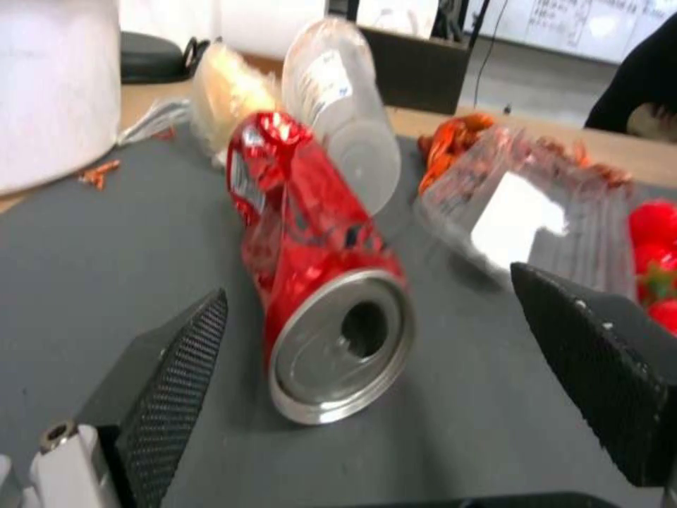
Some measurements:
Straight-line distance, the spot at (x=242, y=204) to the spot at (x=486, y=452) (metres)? approximately 0.153 metres
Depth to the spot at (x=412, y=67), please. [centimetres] approximately 50.7 centimetres
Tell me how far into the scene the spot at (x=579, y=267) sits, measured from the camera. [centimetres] approximately 20.7 centimetres
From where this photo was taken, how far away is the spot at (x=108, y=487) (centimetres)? approximately 6.4 centimetres
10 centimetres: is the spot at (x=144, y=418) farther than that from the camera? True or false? false
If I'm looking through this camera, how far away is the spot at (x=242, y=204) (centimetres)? approximately 19.8 centimetres
